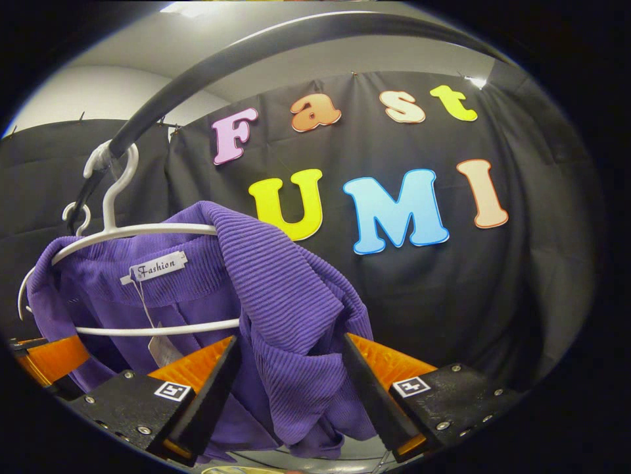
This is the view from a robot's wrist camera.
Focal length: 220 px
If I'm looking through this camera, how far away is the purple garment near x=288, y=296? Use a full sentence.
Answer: The picture puts the purple garment near x=288, y=296 at a depth of 12.3 centimeters.
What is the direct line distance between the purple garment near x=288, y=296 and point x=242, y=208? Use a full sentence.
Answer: Going straight from the purple garment near x=288, y=296 to point x=242, y=208 covers 91.5 centimeters.
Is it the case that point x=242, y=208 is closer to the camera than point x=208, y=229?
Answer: no
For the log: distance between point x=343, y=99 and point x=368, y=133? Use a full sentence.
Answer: The estimated distance from point x=368, y=133 to point x=343, y=99 is 26.9 centimeters.
